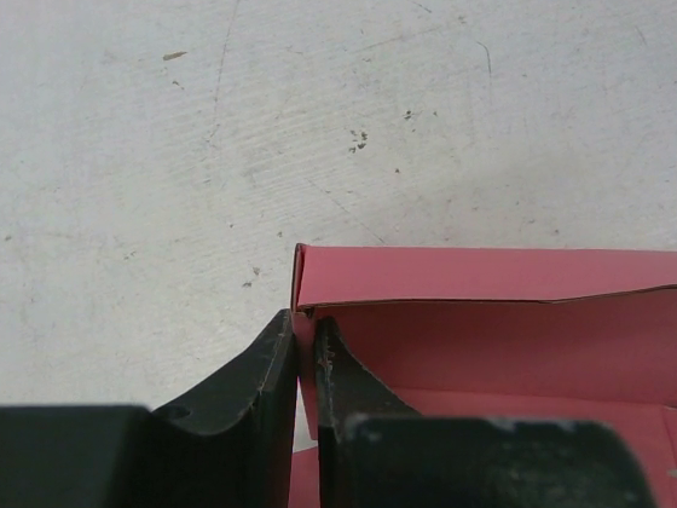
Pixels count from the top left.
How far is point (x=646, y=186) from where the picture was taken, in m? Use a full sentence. Relative to the camera, point (x=646, y=186) sits at a depth of 0.199 m.
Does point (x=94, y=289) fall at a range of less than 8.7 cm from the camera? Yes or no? No
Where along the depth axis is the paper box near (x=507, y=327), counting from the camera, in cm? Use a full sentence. Along the camera's viewing axis, the paper box near (x=507, y=327) is 13.1 cm out.
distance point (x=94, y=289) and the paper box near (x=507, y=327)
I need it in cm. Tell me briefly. Straight-line distance, point (x=94, y=289) to the paper box near (x=507, y=327): 17.7 cm.
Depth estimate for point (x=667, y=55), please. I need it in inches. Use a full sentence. The camera sees point (x=667, y=55) at a depth of 8.5 in.
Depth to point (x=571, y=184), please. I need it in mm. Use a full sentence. Point (x=571, y=184) lies at roughly 203 mm from the camera.
